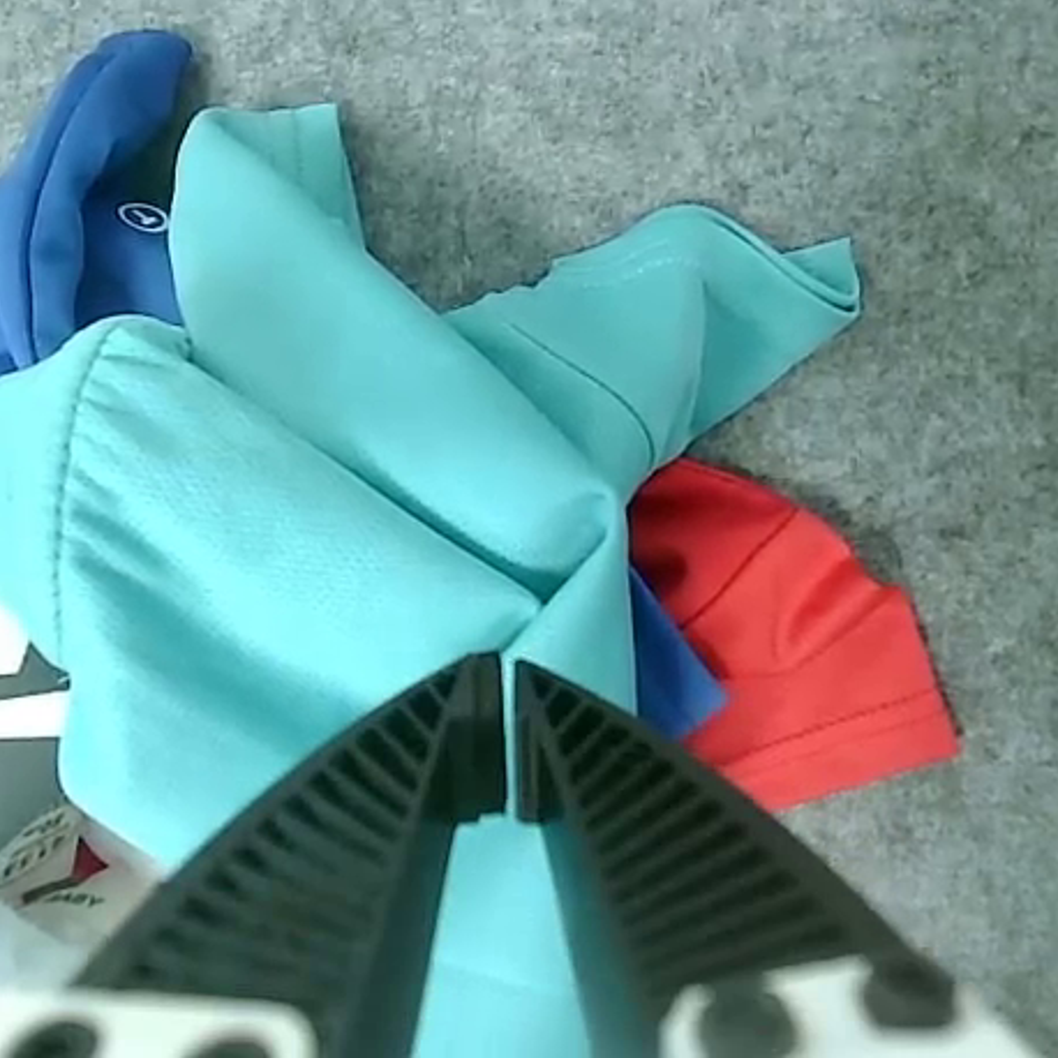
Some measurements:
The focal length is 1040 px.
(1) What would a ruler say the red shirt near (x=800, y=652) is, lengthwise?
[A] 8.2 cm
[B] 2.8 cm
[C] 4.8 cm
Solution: A
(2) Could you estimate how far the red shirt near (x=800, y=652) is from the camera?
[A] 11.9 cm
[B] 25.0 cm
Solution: B
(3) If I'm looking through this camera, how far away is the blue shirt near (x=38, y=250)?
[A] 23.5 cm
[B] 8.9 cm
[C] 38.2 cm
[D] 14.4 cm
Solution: A
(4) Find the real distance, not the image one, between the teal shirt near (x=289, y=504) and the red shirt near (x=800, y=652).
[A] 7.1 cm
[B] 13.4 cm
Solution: B
